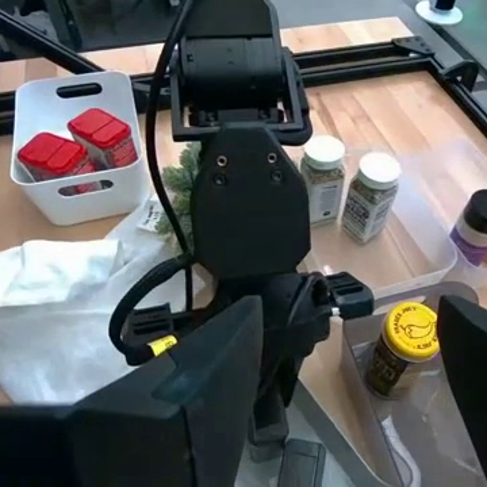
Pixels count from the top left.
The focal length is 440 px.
Q1. What distance is the small jar near (371, 196) from the camera at (millimetres)?
A1. 481

Q2. How far across, left or right, is the small jar near (371, 196) from the jaws (millimetres)? Use signs: + is right.
A2. +56

